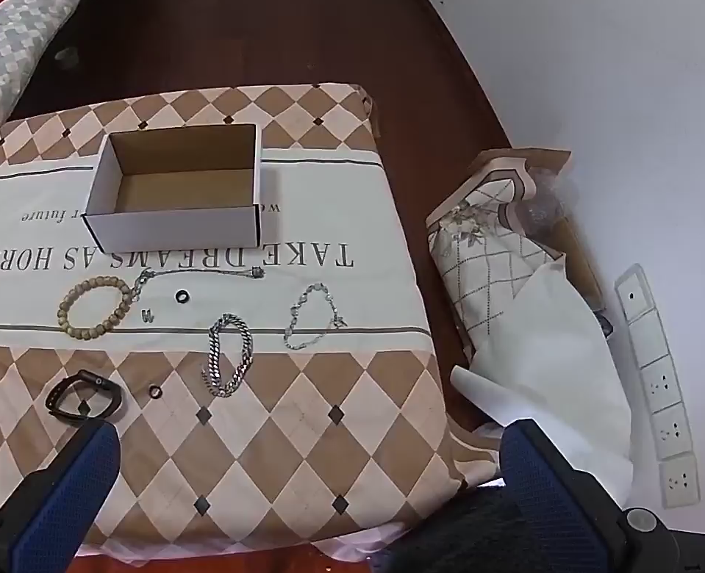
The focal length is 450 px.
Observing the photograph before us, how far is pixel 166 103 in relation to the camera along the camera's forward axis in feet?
1.877

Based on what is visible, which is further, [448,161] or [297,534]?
[448,161]

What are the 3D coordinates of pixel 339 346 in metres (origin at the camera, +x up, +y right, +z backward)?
(-0.058, -0.013, -0.440)

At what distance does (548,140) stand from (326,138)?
702 mm

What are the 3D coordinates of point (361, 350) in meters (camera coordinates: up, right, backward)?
(-0.063, 0.009, -0.442)

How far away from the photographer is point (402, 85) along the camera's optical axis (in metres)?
1.382

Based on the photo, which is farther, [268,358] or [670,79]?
[670,79]

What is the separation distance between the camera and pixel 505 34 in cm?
111.6

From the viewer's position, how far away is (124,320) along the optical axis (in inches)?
16.43

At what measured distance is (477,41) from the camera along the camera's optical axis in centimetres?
128.9

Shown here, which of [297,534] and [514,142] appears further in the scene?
[514,142]

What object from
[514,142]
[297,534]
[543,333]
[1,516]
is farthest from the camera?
[514,142]

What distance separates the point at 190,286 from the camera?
44.6cm

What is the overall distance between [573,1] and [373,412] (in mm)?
990

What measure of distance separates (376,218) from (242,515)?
13.73 inches

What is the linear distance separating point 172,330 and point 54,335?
13.4cm

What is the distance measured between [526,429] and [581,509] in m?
0.029

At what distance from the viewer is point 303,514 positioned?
14.14 inches

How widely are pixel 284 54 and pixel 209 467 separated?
1.400m

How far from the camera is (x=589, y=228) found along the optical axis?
2.926 feet

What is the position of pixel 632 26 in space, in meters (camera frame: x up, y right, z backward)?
(0.497, 0.555, -0.646)

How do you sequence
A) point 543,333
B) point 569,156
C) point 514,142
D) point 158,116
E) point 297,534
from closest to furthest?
point 297,534
point 158,116
point 543,333
point 569,156
point 514,142

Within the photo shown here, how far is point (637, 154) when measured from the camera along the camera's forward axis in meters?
0.716
